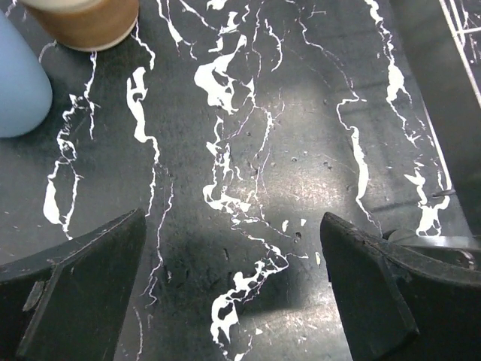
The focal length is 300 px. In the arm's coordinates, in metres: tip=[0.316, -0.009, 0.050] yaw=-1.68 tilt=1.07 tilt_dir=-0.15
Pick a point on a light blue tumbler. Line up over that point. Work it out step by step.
Light blue tumbler: at (25, 89)
Where the gripper would land: (228, 223)
Offset right in the picture ≈ -0.112 m
Offset up in the picture ≈ 0.070 m
Picture right, in the arm's axes = (cos(yaw), sin(yaw)) = (cos(-1.68), sin(-1.68)) = (-0.109, -0.994)
Picture up, in the arm's axes = (-sin(yaw), cos(yaw)) = (0.994, -0.109)
Move = offset right × picture right + offset up × picture up = -0.112 × (-0.109, -0.994) + 0.070 × (0.994, -0.109) = (0.082, 0.104) m
Target = tip + move = (0.316, -0.009) + (0.082, 0.104) = (0.398, 0.095) m
Length of the move = √(0.082² + 0.104²) = 0.132 m
Lined up already (within 0.02 m)? 0.132 ≥ 0.02, so no
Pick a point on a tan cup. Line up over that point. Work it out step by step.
Tan cup: at (86, 25)
Where the gripper would land: (228, 223)
Offset right in the picture ≈ -0.085 m
Offset up in the picture ≈ 0.112 m
Picture right, in the arm's axes = (cos(yaw), sin(yaw)) = (cos(-1.68), sin(-1.68)) = (-0.109, -0.994)
Picture up, in the arm's axes = (-sin(yaw), cos(yaw)) = (0.994, -0.109)
Move = offset right × picture right + offset up × picture up = -0.085 × (-0.109, -0.994) + 0.112 × (0.994, -0.109) = (0.121, 0.072) m
Target = tip + move = (0.316, -0.009) + (0.121, 0.072) = (0.437, 0.063) m
Length of the move = √(0.121² + 0.072²) = 0.141 m
Lined up already (within 0.02 m)? 0.141 ≥ 0.02, so no
